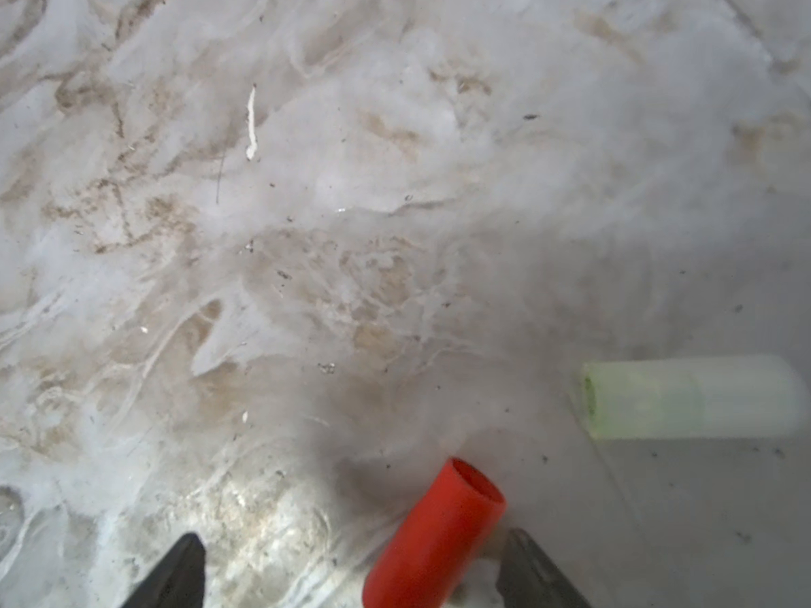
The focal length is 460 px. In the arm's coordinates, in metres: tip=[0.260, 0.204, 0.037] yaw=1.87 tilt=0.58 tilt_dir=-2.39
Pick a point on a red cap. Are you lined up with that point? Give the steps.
Red cap: at (415, 575)
Where the gripper would land: (381, 512)
Offset right in the picture ≈ 0.011 m
Offset up in the picture ≈ -0.006 m
Picture right, in the arm's axes = (cos(yaw), sin(yaw)) = (cos(1.87), sin(1.87)) = (-0.295, 0.956)
Picture up, in the arm's axes = (-sin(yaw), cos(yaw)) = (-0.956, -0.295)
Move = offset right * picture right + offset up * picture up = 0.011 * (-0.295, 0.956) + (-0.006) * (-0.956, -0.295) = (0.002, 0.012) m
New position = tip + move = (0.260, 0.204) + (0.002, 0.012) = (0.262, 0.216) m
Distance to move = sqrt(0.002^2 + 0.012^2) = 0.012 m
Lined up (within 0.02 m)? 0.012 < 0.02, so yes
